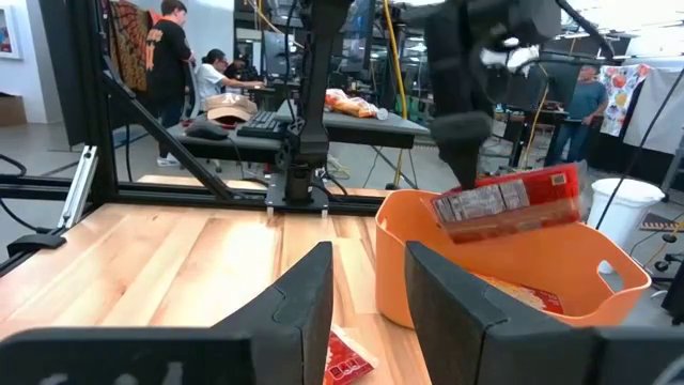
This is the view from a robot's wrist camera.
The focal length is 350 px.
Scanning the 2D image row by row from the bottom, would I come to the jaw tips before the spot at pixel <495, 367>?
no
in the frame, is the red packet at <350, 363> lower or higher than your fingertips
lower
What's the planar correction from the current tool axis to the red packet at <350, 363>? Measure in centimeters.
left: 0.1 centimeters and down: 21.6 centimeters
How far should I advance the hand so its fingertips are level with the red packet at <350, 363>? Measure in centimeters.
16.1 centimeters
